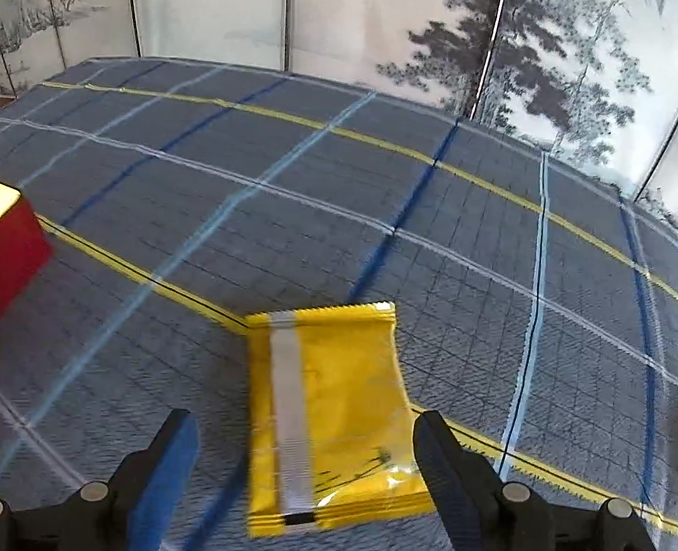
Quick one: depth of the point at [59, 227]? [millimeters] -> 222
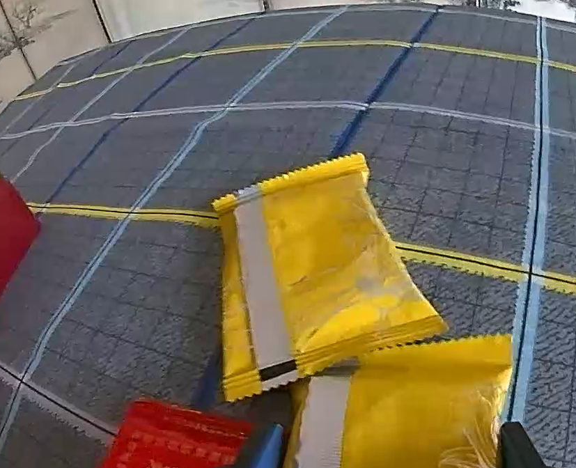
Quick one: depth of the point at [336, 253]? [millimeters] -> 150
